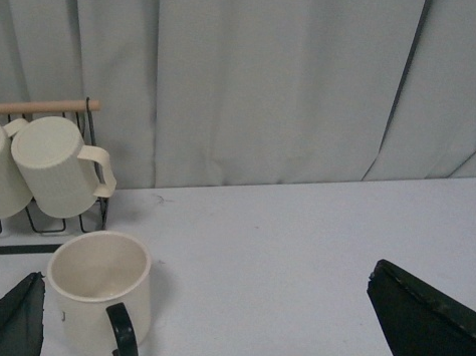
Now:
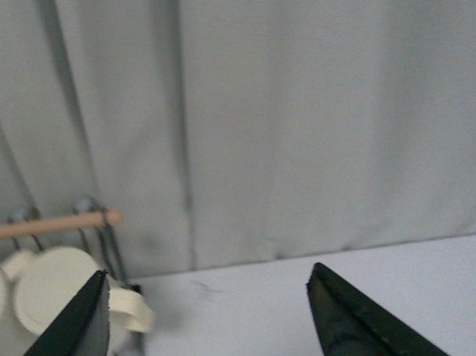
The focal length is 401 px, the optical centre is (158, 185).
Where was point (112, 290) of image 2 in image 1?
[88, 146]
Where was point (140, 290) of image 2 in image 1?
hidden
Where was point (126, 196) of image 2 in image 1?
[104, 102]
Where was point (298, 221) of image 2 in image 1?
[240, 146]
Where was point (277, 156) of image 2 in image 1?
[226, 82]
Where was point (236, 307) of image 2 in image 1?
[184, 211]
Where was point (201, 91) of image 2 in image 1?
[171, 16]
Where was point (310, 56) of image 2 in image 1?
[254, 0]
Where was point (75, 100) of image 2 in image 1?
[75, 10]
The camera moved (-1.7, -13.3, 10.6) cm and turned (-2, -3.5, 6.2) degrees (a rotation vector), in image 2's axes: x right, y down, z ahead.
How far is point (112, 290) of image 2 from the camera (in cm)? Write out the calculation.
Same point in image 1: (88, 146)
Lens distortion: small
Without the rotation = (88, 146) rotated by (2, 3.5, -6.2) degrees = (108, 139)
Parallax in y = 139 − 290 = -151 px
Pixels from centre = 139 − 185 = -46 px
Depth = (focal length × move down − pixels from centre × move ahead) ÷ parallax = (401 × (-13.3) − (-46) × 10.6) ÷ (-151) = (-5333.3 − (-487.6)) ÷ (-151) = -4845.7 ÷ (-151) = 32.1 cm
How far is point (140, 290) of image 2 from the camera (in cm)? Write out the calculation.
Same point in image 1: hidden, so can't triangulate
Estimated depth ≈ 50.5 cm
